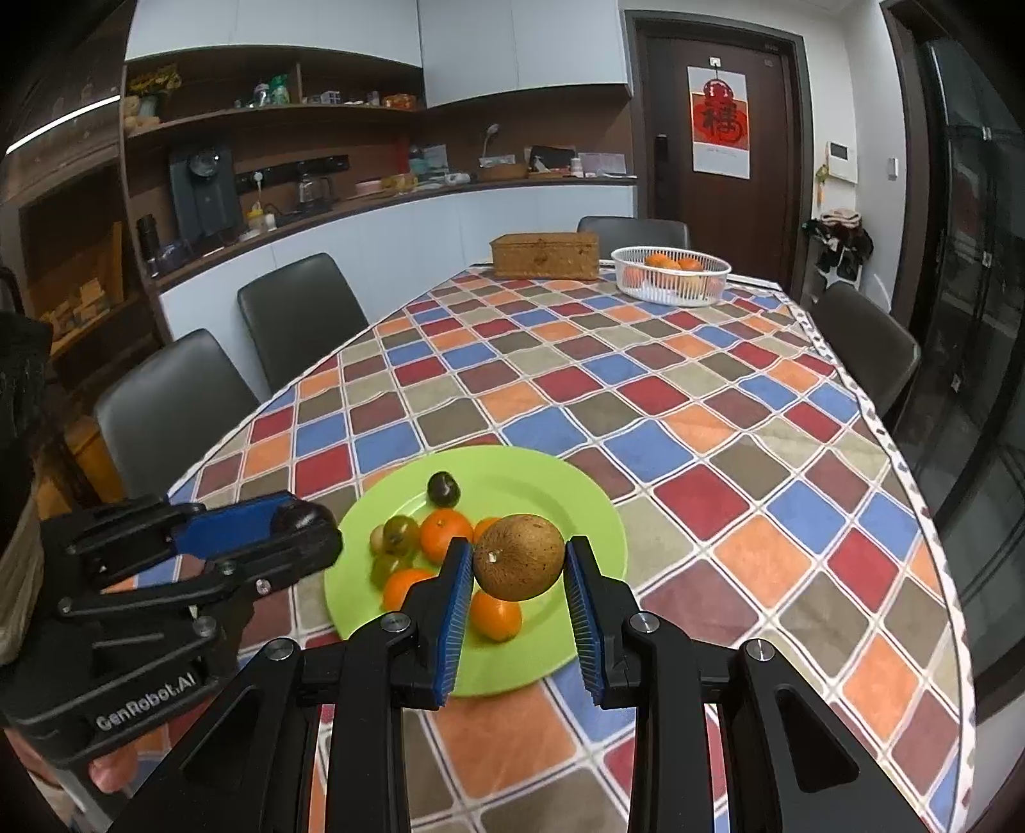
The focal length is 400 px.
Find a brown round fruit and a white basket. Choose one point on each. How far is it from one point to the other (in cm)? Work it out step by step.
Brown round fruit: pixel (517, 556), depth ≈ 10.8 cm
White basket: pixel (674, 288), depth ≈ 68.9 cm
Difference in the image plane ≈ 45.0 cm
Depth difference = 68.9 - 10.8 = 58.1 cm
Straight-line distance = sqrt(difference in the image plane^2 + depth difference^2) = sqrt(45.0^2 + 58.1^2) = 73.5 cm
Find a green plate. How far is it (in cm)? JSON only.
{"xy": [500, 481], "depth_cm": 33.1}
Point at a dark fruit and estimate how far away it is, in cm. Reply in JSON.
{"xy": [442, 490], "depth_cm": 31.0}
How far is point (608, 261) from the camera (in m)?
1.005
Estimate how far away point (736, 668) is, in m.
0.063
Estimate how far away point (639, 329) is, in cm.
60.1
